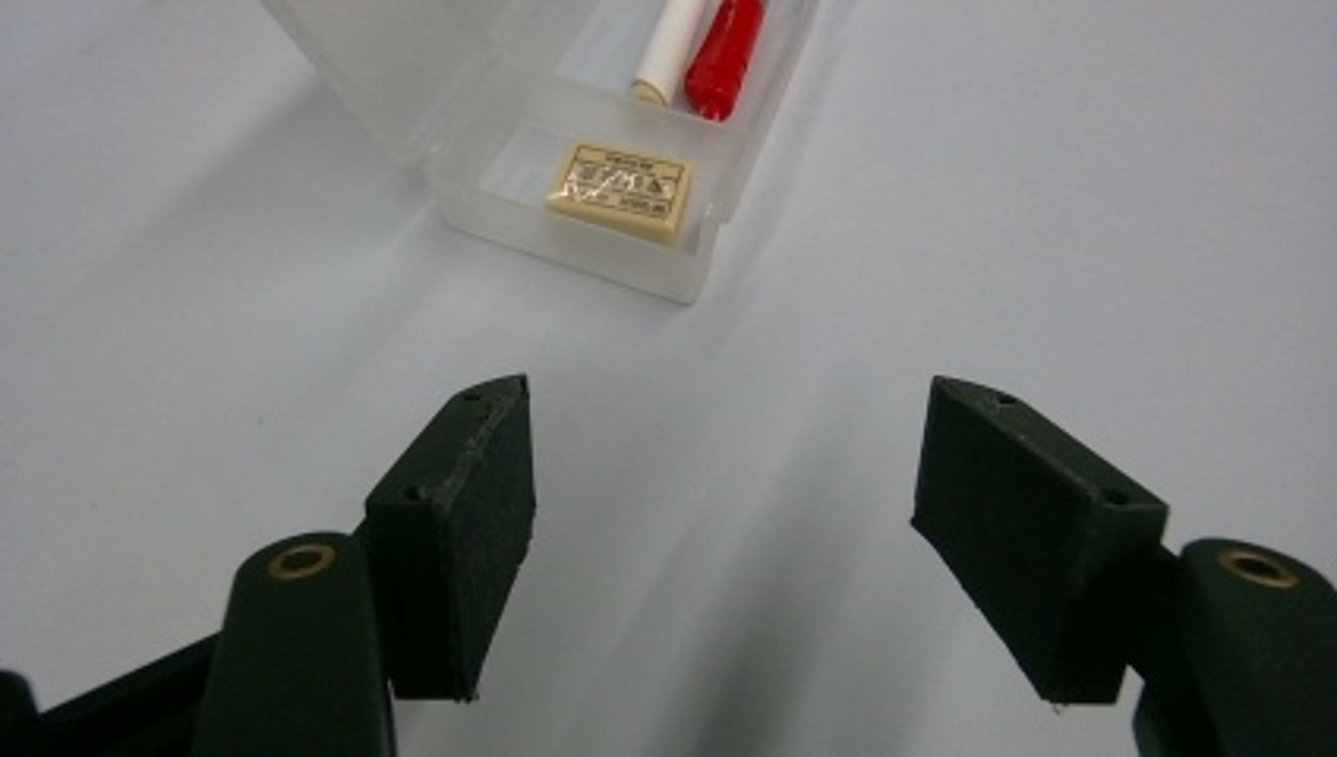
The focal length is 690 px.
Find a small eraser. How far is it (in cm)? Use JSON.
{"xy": [619, 187], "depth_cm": 17.2}
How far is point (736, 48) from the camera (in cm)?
20.0
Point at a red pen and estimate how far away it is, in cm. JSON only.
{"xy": [711, 83], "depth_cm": 19.3}
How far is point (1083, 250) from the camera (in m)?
0.182
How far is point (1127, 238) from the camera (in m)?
0.184
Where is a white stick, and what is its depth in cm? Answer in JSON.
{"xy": [666, 55], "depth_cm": 19.6}
